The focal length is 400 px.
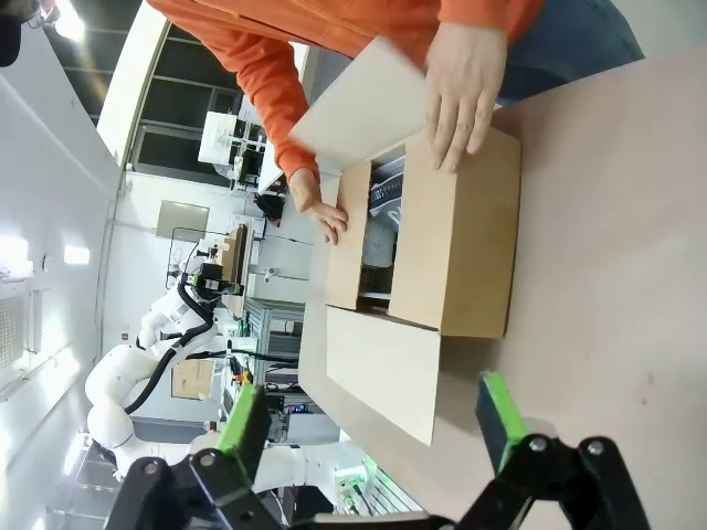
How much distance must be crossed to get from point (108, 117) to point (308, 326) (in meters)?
4.621

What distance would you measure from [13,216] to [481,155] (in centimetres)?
308.8

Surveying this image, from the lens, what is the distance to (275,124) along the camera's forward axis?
0.674m

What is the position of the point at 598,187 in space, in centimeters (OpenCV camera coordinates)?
(24.3, -8.8, 35.2)

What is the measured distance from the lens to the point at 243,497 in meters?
0.079

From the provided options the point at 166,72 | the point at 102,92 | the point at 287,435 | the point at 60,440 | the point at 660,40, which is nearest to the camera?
the point at 660,40

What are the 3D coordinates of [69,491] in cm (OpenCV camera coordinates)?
(-318.9, 240.4, 310.0)

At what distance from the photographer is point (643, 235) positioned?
30.1cm

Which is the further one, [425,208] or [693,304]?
[425,208]

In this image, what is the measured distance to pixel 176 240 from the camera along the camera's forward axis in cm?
509.7

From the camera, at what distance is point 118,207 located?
4.668m

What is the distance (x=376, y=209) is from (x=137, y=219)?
518.5 centimetres

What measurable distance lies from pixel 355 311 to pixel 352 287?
0.043 metres

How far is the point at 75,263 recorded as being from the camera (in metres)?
3.494

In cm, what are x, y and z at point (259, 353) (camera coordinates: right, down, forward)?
(-60.6, 48.8, 234.9)

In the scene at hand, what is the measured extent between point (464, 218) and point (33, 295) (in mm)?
3566

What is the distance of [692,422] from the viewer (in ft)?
0.753

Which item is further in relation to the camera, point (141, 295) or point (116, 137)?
point (141, 295)

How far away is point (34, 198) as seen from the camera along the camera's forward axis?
237.0 centimetres

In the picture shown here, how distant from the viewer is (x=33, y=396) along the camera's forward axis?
254.9 cm

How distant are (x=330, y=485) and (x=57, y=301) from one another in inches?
140.43

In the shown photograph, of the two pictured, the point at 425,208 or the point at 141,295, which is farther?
the point at 141,295

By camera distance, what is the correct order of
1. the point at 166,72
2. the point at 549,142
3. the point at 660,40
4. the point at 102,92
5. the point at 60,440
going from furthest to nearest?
the point at 166,72 → the point at 102,92 → the point at 60,440 → the point at 660,40 → the point at 549,142
